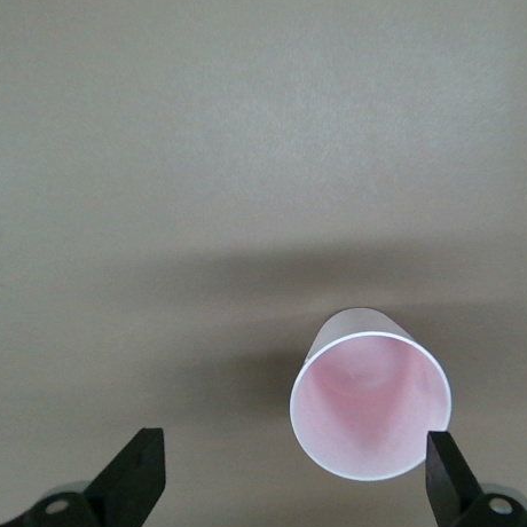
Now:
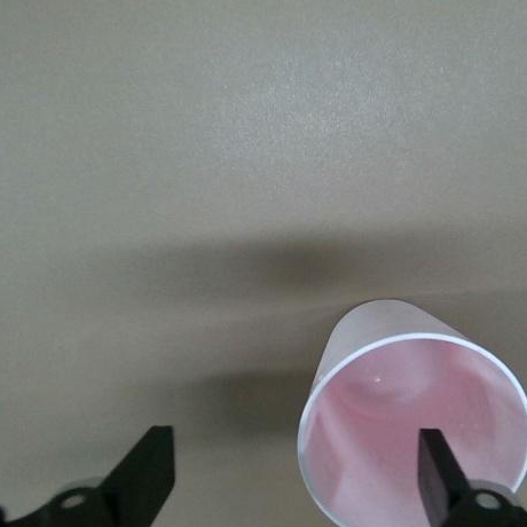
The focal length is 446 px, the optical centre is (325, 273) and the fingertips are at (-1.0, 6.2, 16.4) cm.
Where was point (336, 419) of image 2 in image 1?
[318, 395]
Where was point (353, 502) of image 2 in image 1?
[330, 452]
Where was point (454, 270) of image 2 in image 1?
[411, 281]
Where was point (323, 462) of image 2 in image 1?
[308, 422]
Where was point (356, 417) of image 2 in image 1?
[333, 394]
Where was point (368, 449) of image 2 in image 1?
[342, 419]
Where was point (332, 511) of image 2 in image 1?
[316, 457]
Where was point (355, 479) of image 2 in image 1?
[332, 437]
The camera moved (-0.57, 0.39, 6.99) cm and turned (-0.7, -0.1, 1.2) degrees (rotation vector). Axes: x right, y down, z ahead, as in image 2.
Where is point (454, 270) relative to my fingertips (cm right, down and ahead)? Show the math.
Match in image 1: (411, 281)
Lens distortion: small
Corrected for the turn = (411, 281) rotated by (0.7, 0.1, -1.2) degrees = (412, 274)
Parallax in x = 412 - 454 = -42 px
Pixels from centre = 412 - 325 = 87 px
Depth = (focal length × move right - pixels from centre × move ahead) / parallax = (446 × (-0.57) - 87 × 6.99) / (-42) = (-254.22 - 608.13) / (-42) = -862.35 / (-42) = 20.5 cm
Right of the camera = (x - centre x) × depth / focal length = (454 - 325) × 20.5 / 446 = 5.9 cm
Down from the camera = (y - centre y) × depth / focal length = (270 - 273) × 20.5 / 446 = -0.1 cm
From the fingertips = (right, down, depth) - fingertips = (5.9, -0.1, 20.5) - (-1.0, 6.2, 16.4) = (6.9, -6.3, 4.1) cm
Between the fingers? no
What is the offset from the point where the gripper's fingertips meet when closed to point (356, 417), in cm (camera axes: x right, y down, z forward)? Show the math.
Match in image 1: (333, 394)
Lens distortion: small
Corrected for the turn = (333, 394) rotated by (0.7, 0.1, -1.2) degrees = (336, 388)
Parallax in y = 388 - 417 = -29 px
Pixels from centre = 388 - 273 = 115 px
Depth = (focal length × move down - pixels from centre × move ahead) / parallax = (446 × 0.39 - 115 × 6.99) / (-29) = (173.94 - 803.85) / (-29) = -629.91 / (-29) = 21.7 cm
Right of the camera = (x - centre x) × depth / focal length = (356 - 325) × 21.7 / 446 = 1.5 cm
Down from the camera = (y - centre y) × depth / focal length = (417 - 273) × 21.7 / 446 = 7.0 cm
From the fingertips = (right, down, depth) - fingertips = (1.5, 7.0, 21.7) - (-1.0, 6.2, 16.4) = (2.5, 0.8, 5.3) cm
Between the fingers? no
